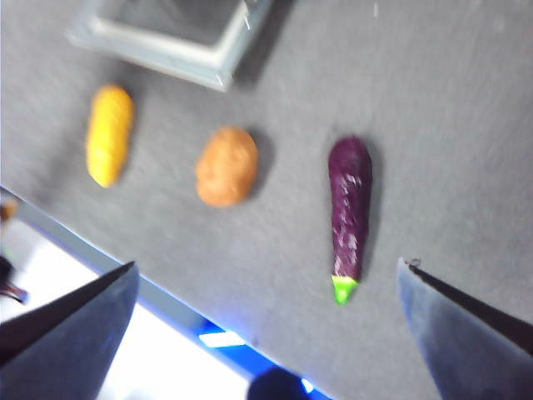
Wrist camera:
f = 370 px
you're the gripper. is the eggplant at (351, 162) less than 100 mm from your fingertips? no
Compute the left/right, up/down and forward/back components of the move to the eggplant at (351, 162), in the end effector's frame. right: 77 mm, down: 28 mm, forward: 240 mm
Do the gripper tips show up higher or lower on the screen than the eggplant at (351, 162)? lower
